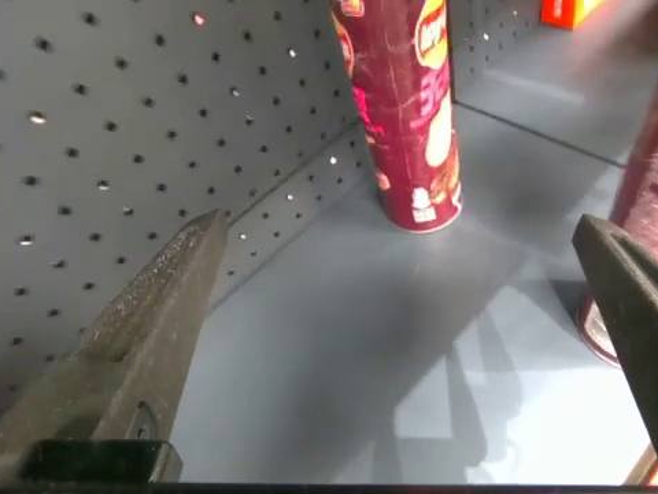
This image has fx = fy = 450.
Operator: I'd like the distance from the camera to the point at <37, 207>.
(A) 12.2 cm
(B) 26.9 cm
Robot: B
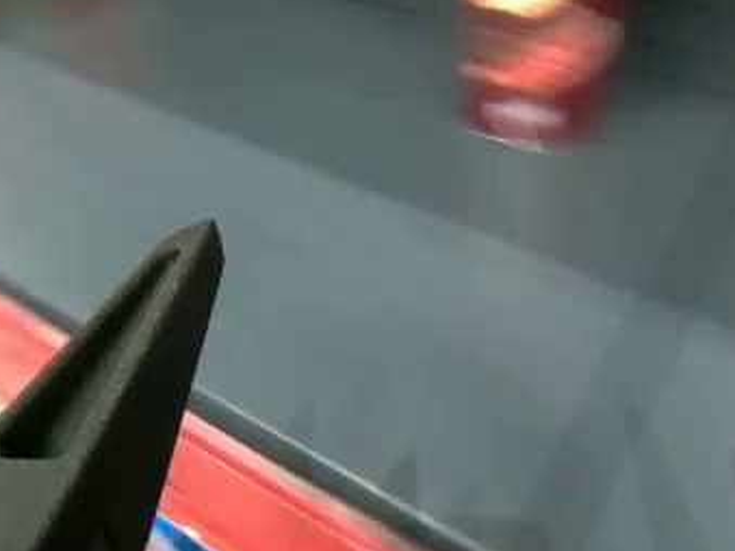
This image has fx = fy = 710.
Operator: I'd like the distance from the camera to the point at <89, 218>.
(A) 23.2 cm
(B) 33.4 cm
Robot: B
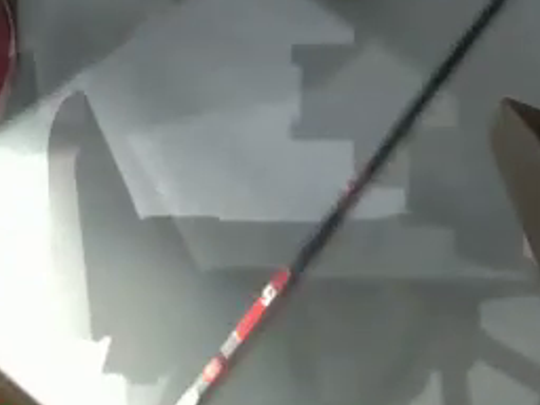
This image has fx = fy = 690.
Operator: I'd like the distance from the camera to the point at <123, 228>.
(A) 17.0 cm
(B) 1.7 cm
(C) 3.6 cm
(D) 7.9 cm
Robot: A
